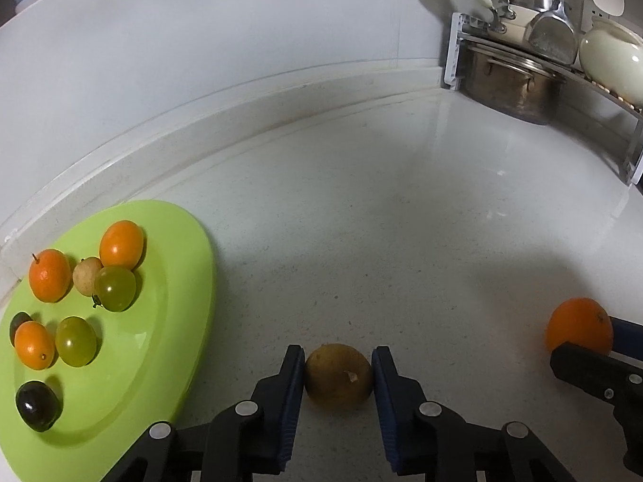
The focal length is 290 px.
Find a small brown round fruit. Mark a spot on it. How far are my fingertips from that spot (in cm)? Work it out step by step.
Where the fingertips would meet: pixel (337, 356), depth ≈ 13.1 cm
Small brown round fruit: pixel (338, 382), depth ≈ 10.1 cm
Ahead = object depth - fingertip depth = 10.1 - 13.1 = -3.0 cm
Right of the fingertips ≈ 0.0 cm
Down from the fingertips ≈ 0.2 cm
Distance = √(ahead² + right² + down²) = √((-3.0)² + 0.0² + 0.2²) = 3.0 cm
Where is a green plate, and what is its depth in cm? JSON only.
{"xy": [169, 318], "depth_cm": 13.2}
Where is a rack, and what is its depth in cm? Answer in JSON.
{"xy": [455, 53], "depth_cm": 38.1}
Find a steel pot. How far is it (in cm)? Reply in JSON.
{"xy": [507, 82], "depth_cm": 34.1}
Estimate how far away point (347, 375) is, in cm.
10.3
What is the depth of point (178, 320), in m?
0.129
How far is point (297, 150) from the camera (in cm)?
26.3
